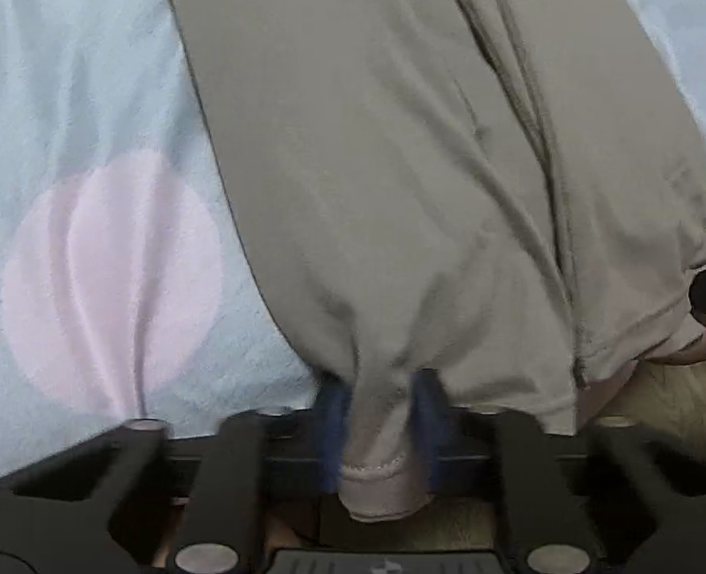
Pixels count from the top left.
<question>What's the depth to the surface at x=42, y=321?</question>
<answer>It's roughly 0.142 metres from the lens.</answer>
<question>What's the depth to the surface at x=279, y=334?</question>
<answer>It's roughly 0.158 metres from the lens.</answer>
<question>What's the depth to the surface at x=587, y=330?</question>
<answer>It's roughly 0.188 metres from the lens.</answer>
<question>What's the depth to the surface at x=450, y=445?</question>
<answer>It's roughly 0.101 metres from the lens.</answer>
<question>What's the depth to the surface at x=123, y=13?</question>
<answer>It's roughly 0.173 metres from the lens.</answer>
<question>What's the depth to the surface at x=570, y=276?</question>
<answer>It's roughly 0.192 metres from the lens.</answer>
